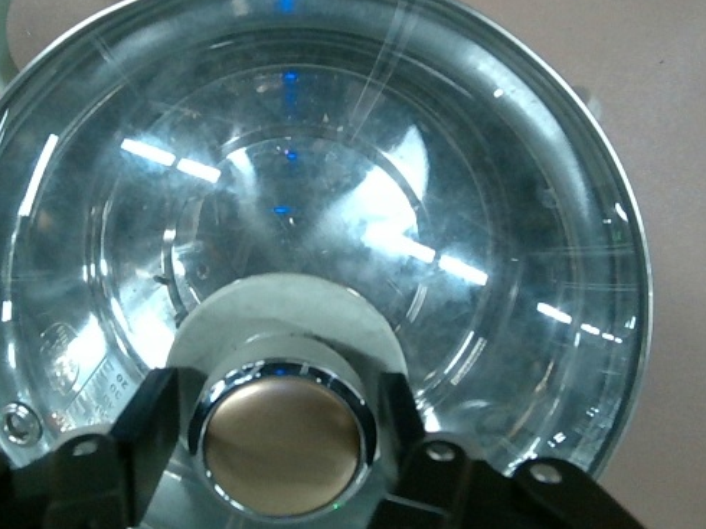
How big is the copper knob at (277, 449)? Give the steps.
Real size ≈ 3.7 cm
Edge pixels: (229, 498), (334, 393)
Size in pixels = sqrt((334 - 229)^2 + (498 - 393)^2) = 148 px
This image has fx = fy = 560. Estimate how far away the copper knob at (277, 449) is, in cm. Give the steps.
Depth = focal length * real size / size in pixels = 560 * 3.7 / 148 = 14.0 cm
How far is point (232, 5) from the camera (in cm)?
17.1
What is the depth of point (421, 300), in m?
0.264
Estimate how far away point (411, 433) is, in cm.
12.5
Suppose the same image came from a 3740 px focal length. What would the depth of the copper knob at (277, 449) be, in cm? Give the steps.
Depth = focal length * real size / size in pixels = 3740 * 3.7 / 148 = 93.5 cm
